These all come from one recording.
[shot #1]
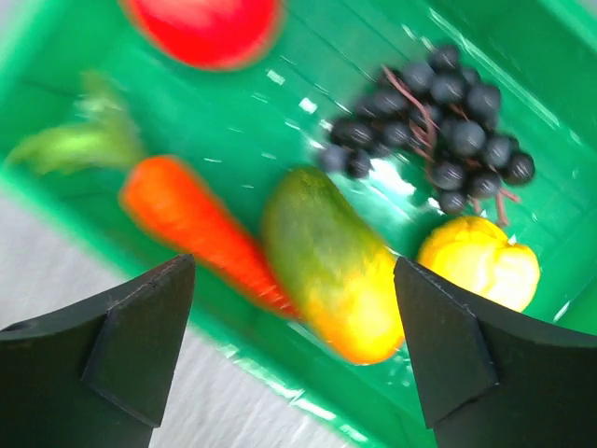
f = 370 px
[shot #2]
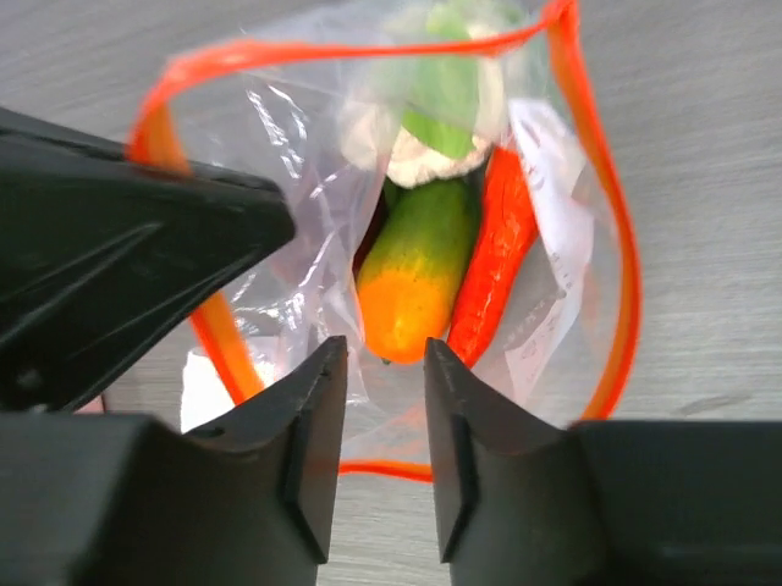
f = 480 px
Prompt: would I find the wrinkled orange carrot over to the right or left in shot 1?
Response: left

